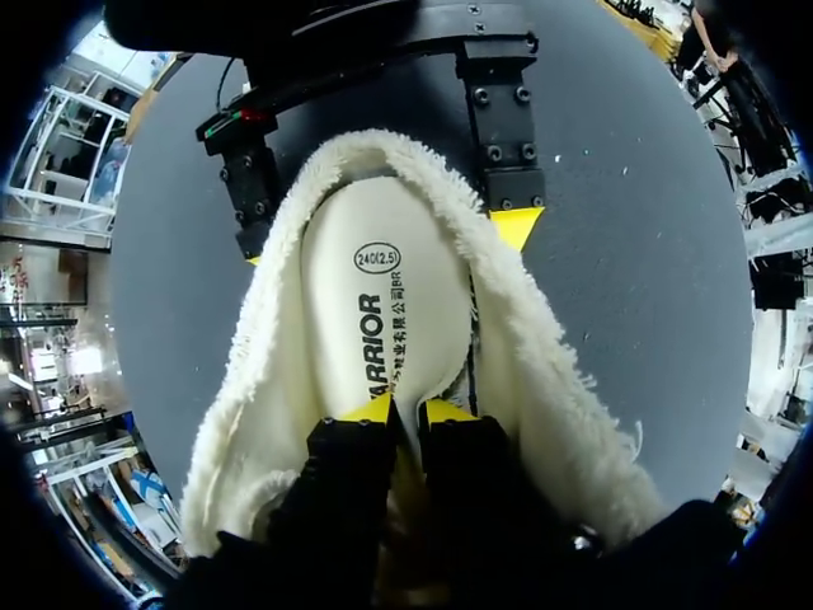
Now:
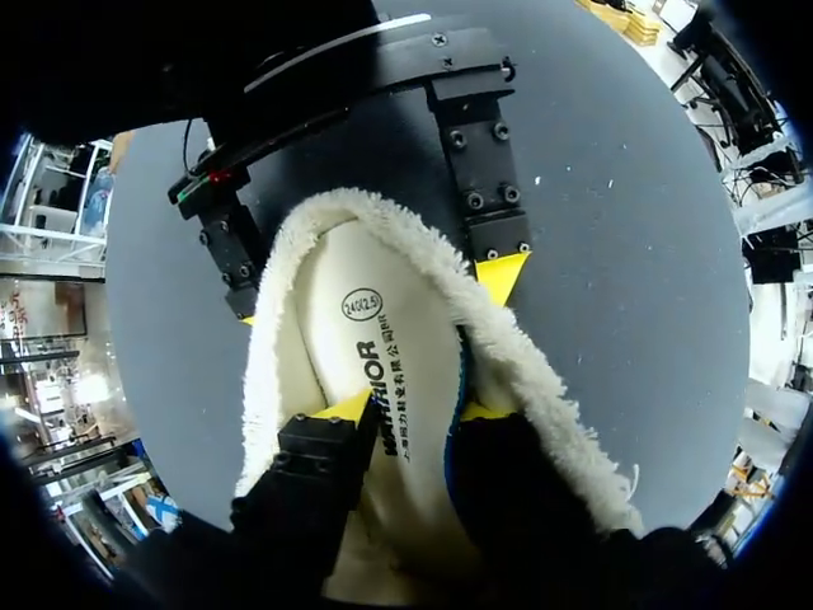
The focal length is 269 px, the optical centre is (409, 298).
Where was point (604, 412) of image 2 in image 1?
[608, 397]
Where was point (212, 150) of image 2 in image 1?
[247, 91]
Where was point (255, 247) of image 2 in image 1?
[274, 188]
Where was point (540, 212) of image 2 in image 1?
[557, 188]
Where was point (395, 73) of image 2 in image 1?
[432, 31]
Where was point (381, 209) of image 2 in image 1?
[409, 148]
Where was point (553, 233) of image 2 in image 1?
[567, 207]
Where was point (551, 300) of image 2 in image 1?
[563, 271]
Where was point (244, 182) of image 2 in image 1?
[272, 128]
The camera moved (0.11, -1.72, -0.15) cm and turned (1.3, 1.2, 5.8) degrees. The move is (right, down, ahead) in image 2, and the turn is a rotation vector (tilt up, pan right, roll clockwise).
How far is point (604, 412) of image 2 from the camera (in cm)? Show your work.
In image 1: (608, 397)
Lens distortion: too large to triangulate
Depth by eye ≈ 10.2 cm
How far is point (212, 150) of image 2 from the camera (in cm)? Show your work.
In image 1: (247, 91)
Lens distortion: too large to triangulate
Depth by eye ≈ 6.9 cm
